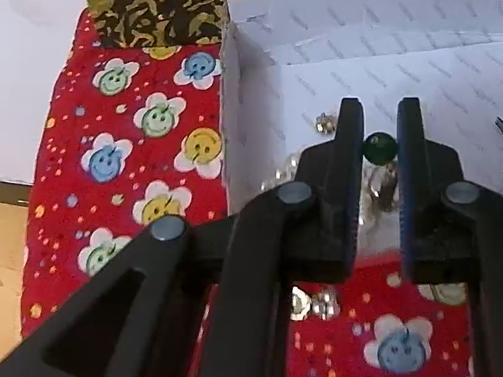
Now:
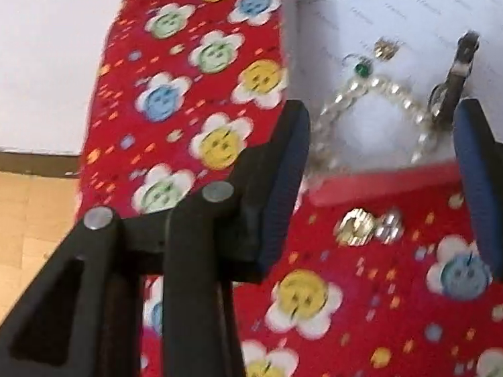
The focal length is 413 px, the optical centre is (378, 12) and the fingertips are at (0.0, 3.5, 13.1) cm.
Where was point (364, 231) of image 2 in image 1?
[302, 307]
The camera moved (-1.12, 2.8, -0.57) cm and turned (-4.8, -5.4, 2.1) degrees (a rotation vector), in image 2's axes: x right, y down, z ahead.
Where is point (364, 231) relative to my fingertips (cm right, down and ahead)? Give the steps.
Match in image 1: (302, 307)
Lens distortion: too large to triangulate
Depth by eye: about 20.4 cm
Right of the camera: about -0.7 cm
Down from the camera: about 12.0 cm
Offset = (right, down, depth) - fingertips = (-0.7, 12.0, 20.4) - (0.0, 3.5, 13.1) = (-0.7, 8.5, 7.3) cm
If I closed now, would that point be between the fingertips? no
